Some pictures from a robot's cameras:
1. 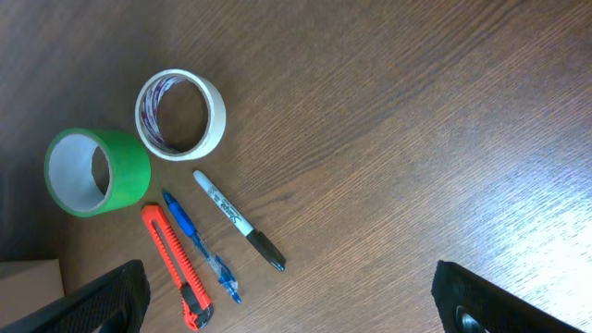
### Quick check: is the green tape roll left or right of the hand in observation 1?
Left.

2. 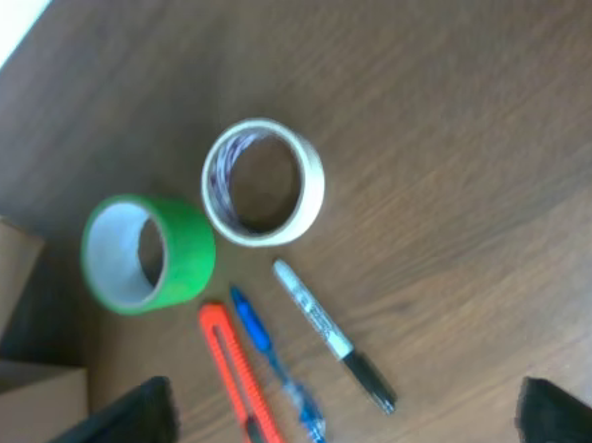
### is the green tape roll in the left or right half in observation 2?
Left.

